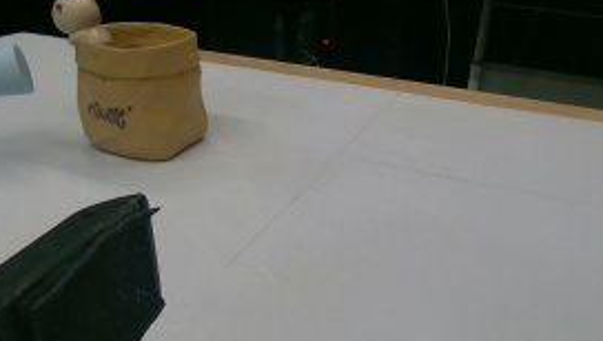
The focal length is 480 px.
Prompt: Camera-to-surface at 311,215 range in millimeters?
Response: 272mm.

Prompt: From this vantage point, how far off is the surface at 364,164 in millimeters?
Response: 324mm.

Prompt: Tell me how far into the scene the surface at 47,69 sits, measured from the camera. (Unit: millimeters)
Response: 527mm.

Prompt: Taking 700mm as the threshold, is the surface at 448,21 beyond it from the camera?
Response: Yes.

Prompt: How far into the scene is the surface at 120,122, counting from the camera in millimeters?
Response: 324mm.

